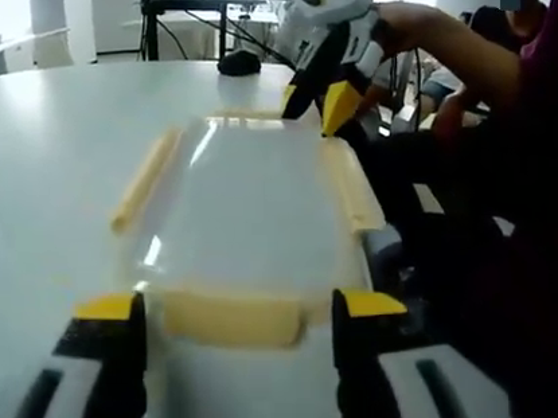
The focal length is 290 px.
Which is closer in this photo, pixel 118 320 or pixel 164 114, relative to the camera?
pixel 118 320

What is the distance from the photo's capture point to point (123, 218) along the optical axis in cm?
16.1

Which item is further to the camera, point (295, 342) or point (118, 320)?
point (295, 342)

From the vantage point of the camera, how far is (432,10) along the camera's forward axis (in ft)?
0.786

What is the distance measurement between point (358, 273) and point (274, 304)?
0.168ft

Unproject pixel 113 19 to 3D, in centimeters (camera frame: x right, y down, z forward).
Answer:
(-258.3, -298.4, 316.0)

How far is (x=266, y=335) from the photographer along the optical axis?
5.01 inches

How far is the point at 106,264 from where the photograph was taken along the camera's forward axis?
5.53 inches

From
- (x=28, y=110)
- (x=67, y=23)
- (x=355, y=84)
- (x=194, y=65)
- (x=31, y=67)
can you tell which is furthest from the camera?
(x=67, y=23)

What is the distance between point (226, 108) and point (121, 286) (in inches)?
9.97

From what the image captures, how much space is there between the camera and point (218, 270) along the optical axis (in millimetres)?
145

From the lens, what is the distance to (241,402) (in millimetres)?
101

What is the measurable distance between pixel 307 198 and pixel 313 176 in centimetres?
2.7

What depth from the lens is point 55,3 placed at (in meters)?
2.075

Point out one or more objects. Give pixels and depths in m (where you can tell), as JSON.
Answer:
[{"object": "clear storage box", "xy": [242, 211]}, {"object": "yellow latch", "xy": [231, 317], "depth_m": 0.130}]

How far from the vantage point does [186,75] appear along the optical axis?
421mm

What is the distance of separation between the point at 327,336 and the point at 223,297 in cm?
5.6

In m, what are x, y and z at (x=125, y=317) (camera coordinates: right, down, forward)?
(-0.052, 0.041, 0.085)
